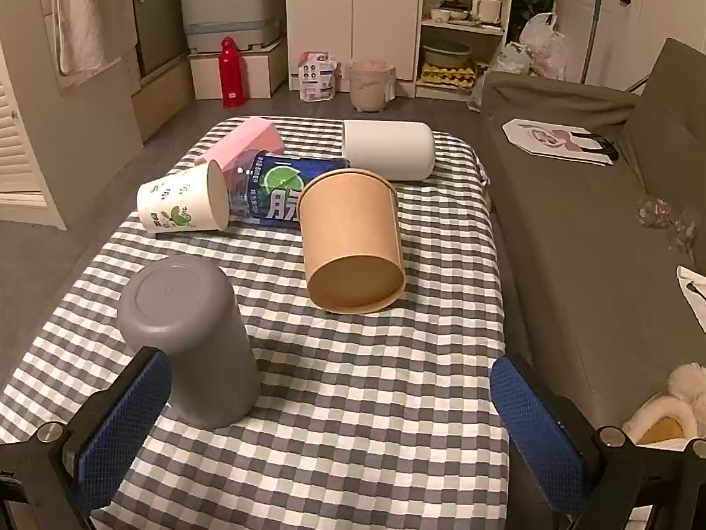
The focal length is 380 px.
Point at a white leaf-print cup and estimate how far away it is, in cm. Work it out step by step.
Position in the image: (184, 200)
Endpoints: (179, 172), (186, 232)
Size in pixels = √((186 − 179)² + (232 − 172)²) = 60 px
Real size ≈ 5.8 cm
Depth = focal length × real size ÷ size in pixels = 380 × 5.8 ÷ 60 = 36.7 cm
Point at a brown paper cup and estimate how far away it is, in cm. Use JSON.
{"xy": [352, 240], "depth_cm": 26.4}
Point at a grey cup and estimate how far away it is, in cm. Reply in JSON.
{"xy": [190, 340], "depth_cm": 17.4}
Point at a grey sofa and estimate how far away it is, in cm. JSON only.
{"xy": [576, 238], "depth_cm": 68.9}
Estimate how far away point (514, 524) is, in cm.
51.0
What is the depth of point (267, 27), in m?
1.82
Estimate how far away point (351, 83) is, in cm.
179.1
